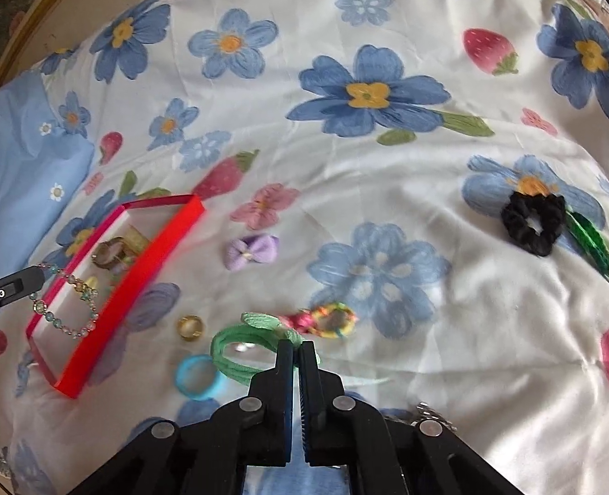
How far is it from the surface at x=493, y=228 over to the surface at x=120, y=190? Around 64.8 cm.
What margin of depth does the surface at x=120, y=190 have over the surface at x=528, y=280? By about 34.7 cm.
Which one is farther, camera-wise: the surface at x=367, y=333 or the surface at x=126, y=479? Looks like the surface at x=367, y=333.
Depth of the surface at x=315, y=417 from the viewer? It's roughly 7.0 cm from the lens.
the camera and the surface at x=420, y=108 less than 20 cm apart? No
